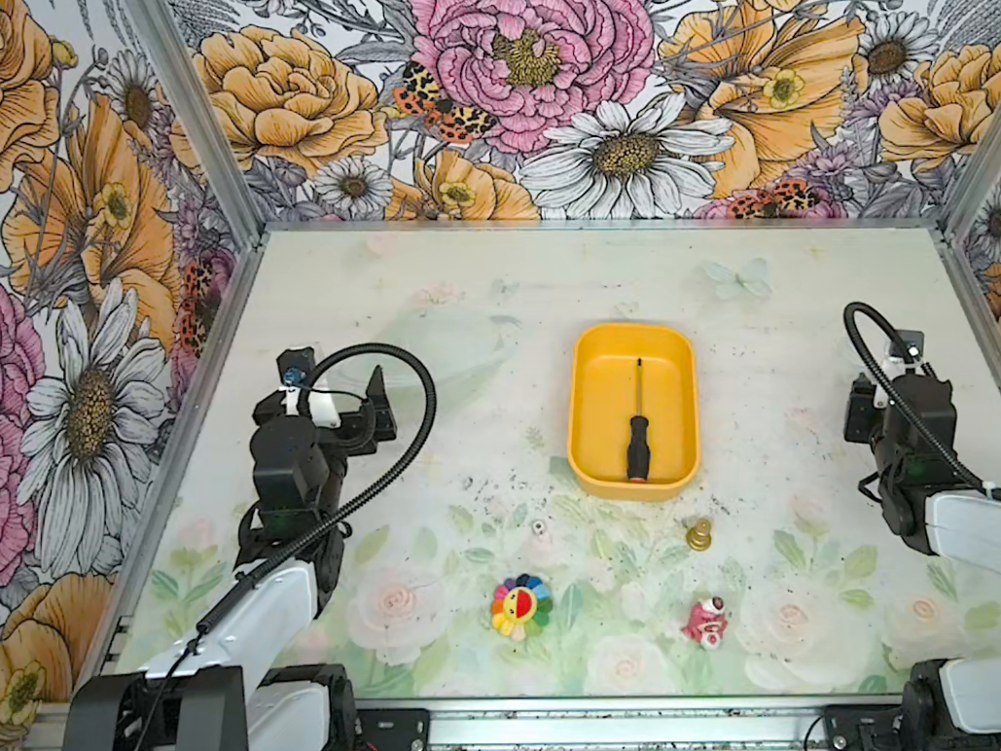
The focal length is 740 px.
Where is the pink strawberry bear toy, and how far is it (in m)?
(707, 623), 0.794 m
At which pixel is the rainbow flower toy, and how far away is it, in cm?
(521, 605), 82.9 cm
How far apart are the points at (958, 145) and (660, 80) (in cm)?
49.9
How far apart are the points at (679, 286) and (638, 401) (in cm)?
22.7
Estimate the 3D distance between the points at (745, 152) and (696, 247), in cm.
17.1
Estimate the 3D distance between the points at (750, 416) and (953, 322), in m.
0.387
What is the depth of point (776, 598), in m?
0.856
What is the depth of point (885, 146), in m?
1.168
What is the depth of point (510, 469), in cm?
95.9
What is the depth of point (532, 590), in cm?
84.3
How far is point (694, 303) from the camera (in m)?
1.143
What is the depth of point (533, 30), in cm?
100.9
